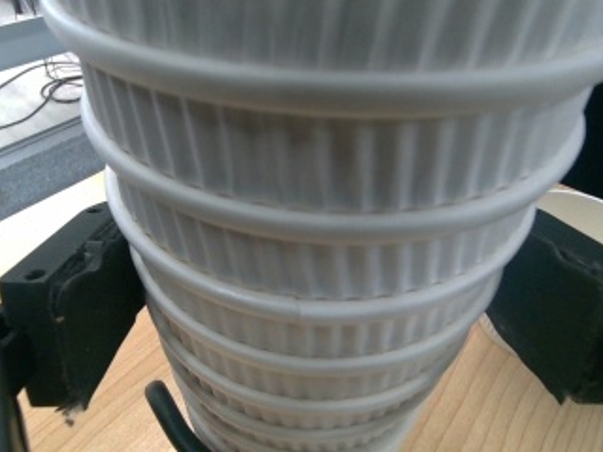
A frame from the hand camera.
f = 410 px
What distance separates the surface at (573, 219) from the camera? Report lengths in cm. 26.5 cm.
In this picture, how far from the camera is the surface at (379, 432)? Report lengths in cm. It's roughly 8.5 cm from the lens.
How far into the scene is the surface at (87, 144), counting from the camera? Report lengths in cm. Looks like 156.3 cm.
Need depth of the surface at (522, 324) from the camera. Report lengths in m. The depth is 0.084 m.
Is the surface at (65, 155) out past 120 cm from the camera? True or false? true
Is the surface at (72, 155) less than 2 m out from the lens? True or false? true
